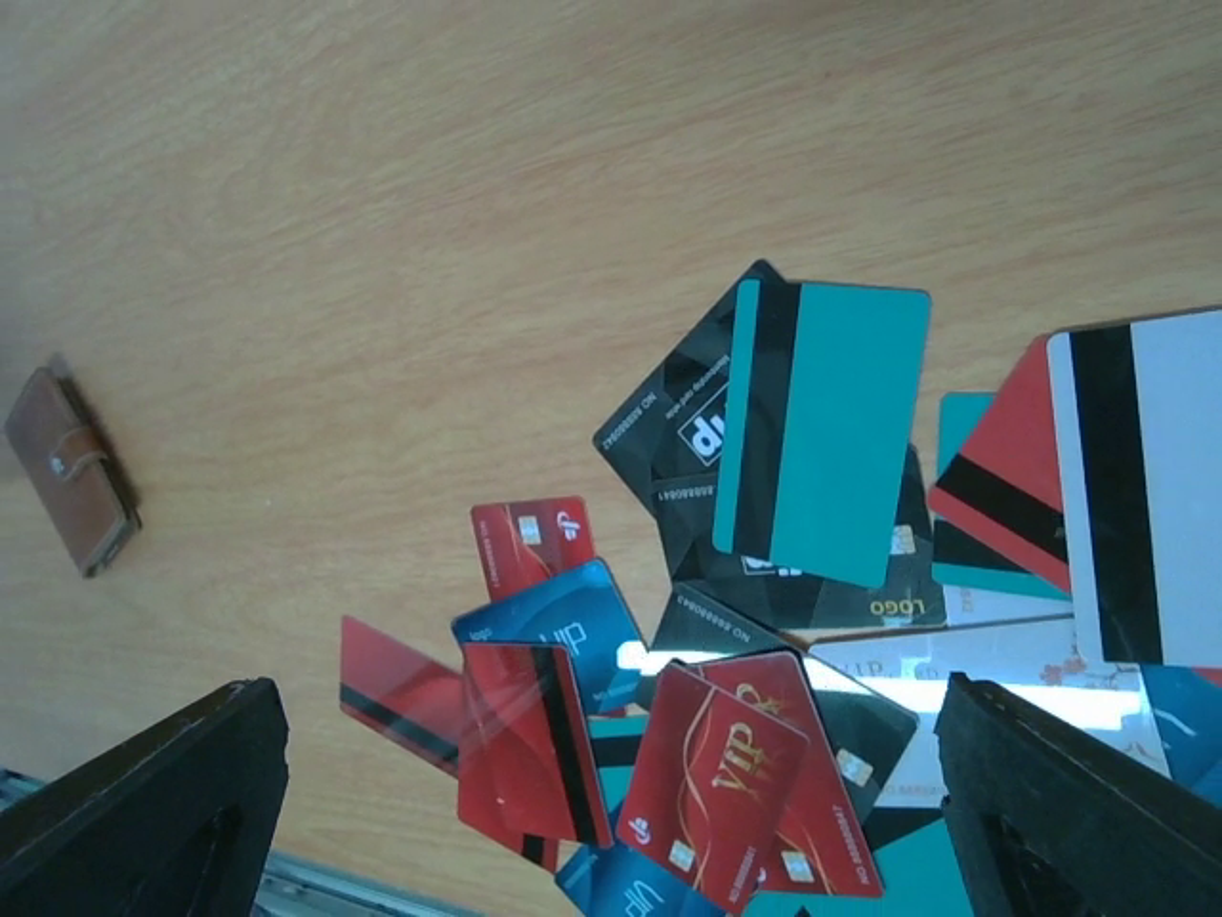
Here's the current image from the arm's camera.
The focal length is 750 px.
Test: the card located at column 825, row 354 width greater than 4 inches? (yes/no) no
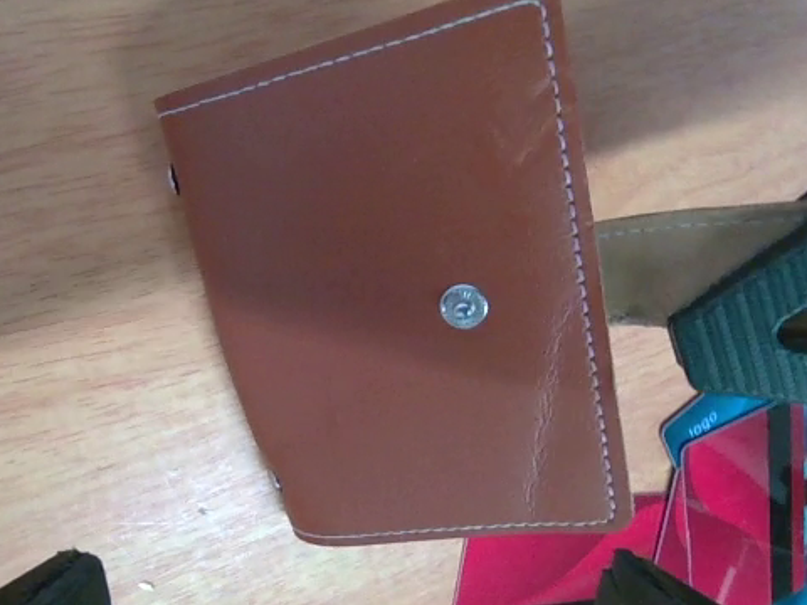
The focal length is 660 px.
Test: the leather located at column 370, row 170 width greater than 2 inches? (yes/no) yes
